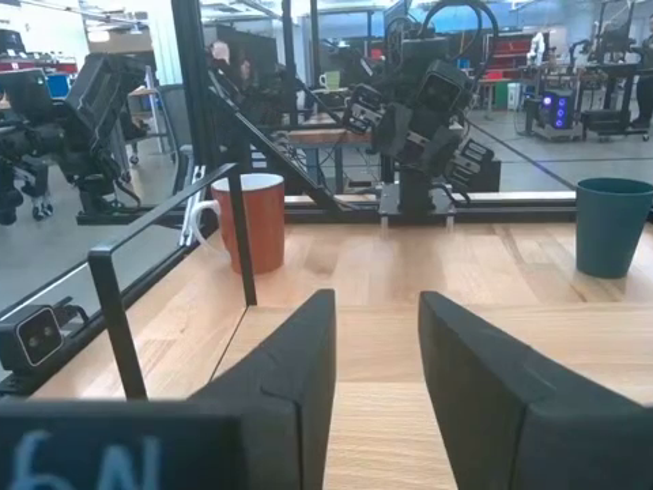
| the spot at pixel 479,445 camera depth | 71 millimetres |
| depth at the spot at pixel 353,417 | 281 millimetres |
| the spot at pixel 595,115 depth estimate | 4398 millimetres |
